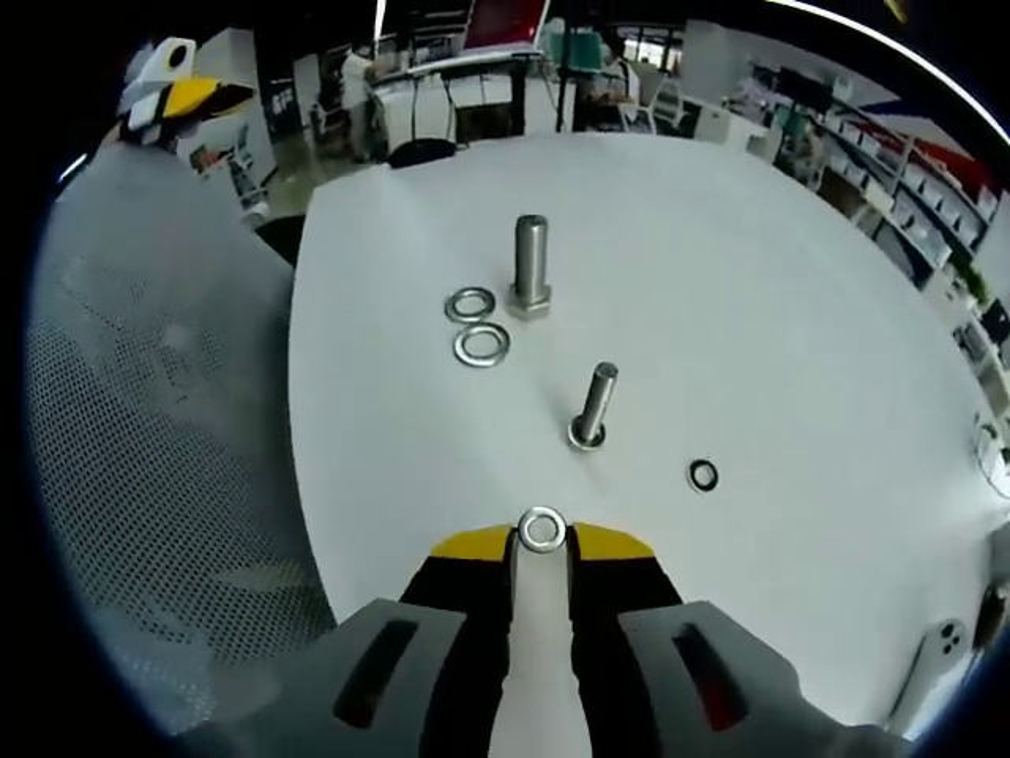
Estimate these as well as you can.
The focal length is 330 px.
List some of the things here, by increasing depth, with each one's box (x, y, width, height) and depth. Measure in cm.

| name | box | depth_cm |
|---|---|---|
| silver metal bolt | [568, 362, 51, 90] | 15.5 |
| silver metal bolt | [507, 215, 44, 106] | 21.0 |
| black office chair | [387, 137, 71, 32] | 41.1 |

